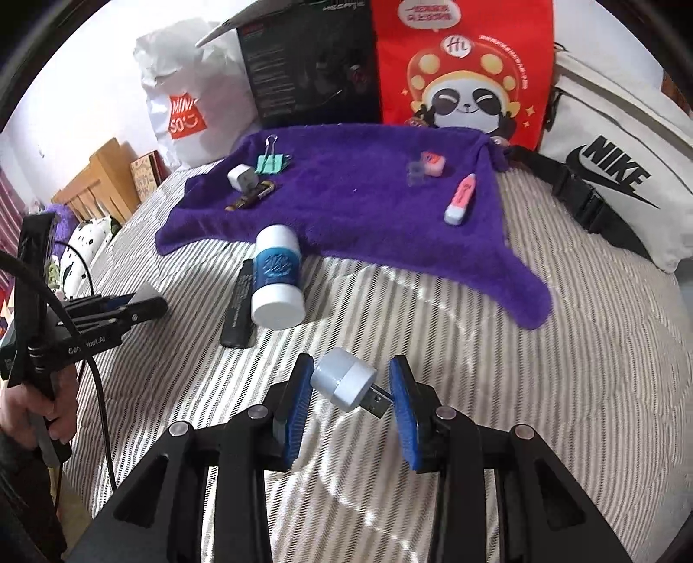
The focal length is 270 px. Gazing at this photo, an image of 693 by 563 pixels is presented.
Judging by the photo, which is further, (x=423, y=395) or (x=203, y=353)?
(x=203, y=353)

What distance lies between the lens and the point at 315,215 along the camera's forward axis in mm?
195

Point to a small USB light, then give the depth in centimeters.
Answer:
[346, 385], 10.2 centimeters

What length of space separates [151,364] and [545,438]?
0.992ft

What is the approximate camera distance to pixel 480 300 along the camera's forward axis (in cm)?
17.7

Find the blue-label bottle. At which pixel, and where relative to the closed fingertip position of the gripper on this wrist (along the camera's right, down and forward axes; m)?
(277,277), offset (-0.050, -0.048, 0.041)

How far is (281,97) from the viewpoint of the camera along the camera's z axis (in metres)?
0.327

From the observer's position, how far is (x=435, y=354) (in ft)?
0.530

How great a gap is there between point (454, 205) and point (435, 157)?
8.4cm

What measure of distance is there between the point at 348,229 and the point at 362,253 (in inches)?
0.93

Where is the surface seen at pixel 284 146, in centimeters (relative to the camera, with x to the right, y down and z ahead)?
(-10.0, -21.8, 34.1)

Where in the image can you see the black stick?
(241,303)

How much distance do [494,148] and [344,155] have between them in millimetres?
191

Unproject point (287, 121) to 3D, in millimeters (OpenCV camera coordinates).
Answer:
(-106, -285, 362)

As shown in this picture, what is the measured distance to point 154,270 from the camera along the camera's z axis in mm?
251

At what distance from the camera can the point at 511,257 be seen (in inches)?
5.97

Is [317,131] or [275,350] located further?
[317,131]

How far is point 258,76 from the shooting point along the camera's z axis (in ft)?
0.969

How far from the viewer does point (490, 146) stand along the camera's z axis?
0.245m

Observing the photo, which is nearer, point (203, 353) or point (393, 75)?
point (203, 353)
